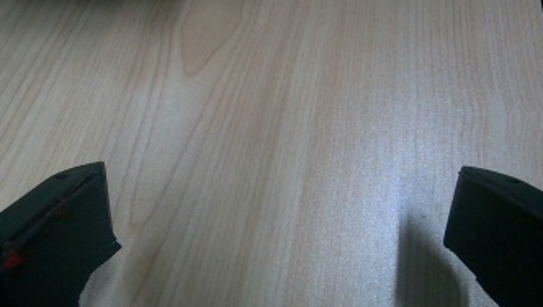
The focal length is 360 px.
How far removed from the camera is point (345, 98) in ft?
0.42

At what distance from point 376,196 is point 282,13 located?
84 millimetres

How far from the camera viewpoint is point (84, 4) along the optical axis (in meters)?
0.15

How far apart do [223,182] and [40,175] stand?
62mm

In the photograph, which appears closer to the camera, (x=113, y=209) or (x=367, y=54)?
(x=113, y=209)

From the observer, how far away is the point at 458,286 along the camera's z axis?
3.93 inches

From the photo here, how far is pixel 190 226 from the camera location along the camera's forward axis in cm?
10.5

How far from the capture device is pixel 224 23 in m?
0.14

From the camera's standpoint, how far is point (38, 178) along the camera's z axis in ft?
0.37

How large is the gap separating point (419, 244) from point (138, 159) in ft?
0.30

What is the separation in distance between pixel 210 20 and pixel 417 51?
82mm

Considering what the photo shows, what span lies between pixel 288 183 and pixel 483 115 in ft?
0.24

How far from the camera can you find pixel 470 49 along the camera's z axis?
140 mm

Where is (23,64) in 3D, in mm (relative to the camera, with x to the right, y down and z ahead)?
(-98, -35, 134)

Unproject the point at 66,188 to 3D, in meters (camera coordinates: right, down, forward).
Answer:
(-0.041, 0.007, 0.068)

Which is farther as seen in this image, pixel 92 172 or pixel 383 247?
pixel 383 247

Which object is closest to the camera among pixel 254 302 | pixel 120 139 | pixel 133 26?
pixel 254 302

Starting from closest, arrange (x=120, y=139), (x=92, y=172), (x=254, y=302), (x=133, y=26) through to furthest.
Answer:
(x=92, y=172) < (x=254, y=302) < (x=120, y=139) < (x=133, y=26)

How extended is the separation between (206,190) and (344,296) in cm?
5.1

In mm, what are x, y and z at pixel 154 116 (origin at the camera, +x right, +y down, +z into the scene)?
(-41, -13, 123)

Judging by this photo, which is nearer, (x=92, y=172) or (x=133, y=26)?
(x=92, y=172)

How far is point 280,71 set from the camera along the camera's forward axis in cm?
13.4

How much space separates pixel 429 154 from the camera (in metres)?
0.12
